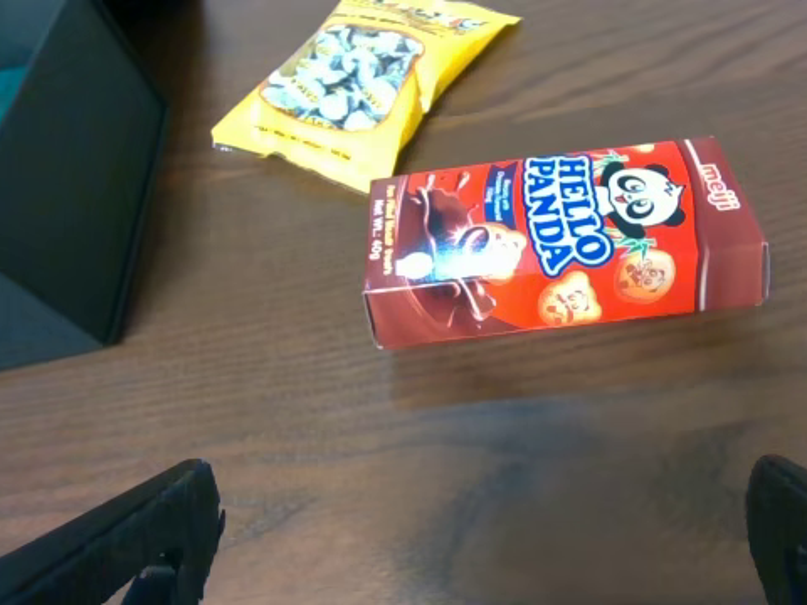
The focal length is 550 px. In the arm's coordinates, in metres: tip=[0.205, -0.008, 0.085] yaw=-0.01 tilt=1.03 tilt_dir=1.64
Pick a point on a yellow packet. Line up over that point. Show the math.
Yellow packet: pixel (362, 76)
Going straight down, the gripper lands at: (513, 577)
Offset right in the image ~ -0.070 m
Offset up in the image ~ 0.237 m
Image right, in the arm's axes = (cos(yaw), sin(yaw)) = (cos(-0.01), sin(-0.01)) = (1.000, -0.010)
Image up, in the arm's axes = (-sin(yaw), cos(yaw)) = (0.010, 1.000)
Move = offset right * image right + offset up * image up = -0.070 * (1.000, -0.010) + 0.237 * (0.010, 1.000) = (-0.068, 0.238) m
Target = tip + move = (0.205, -0.008) + (-0.068, 0.238) = (0.137, 0.230) m
Length of the move = sqrt((-0.068)**2 + 0.238**2) = 0.248 m
Lined up to begin with (within 0.02 m)? 0.248 >= 0.02, so no
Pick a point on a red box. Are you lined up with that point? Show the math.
Red box: pixel (564, 244)
Going straight down, the gripper lands at: (513, 577)
Offset right in the image ~ 0.024 m
Offset up in the image ~ 0.099 m
Image right, in the arm's axes = (cos(yaw), sin(yaw)) = (cos(-0.01), sin(-0.01)) = (1.000, -0.010)
Image up, in the arm's axes = (-sin(yaw), cos(yaw)) = (0.010, 1.000)
Move = offset right * image right + offset up * image up = 0.024 * (1.000, -0.010) + 0.099 * (0.010, 1.000) = (0.025, 0.099) m
Target = tip + move = (0.205, -0.008) + (0.025, 0.099) = (0.230, 0.091) m
Length of the move = sqrt(0.025**2 + 0.099**2) = 0.102 m
Lined up (within 0.02 m)? 0.102 >= 0.02, so no
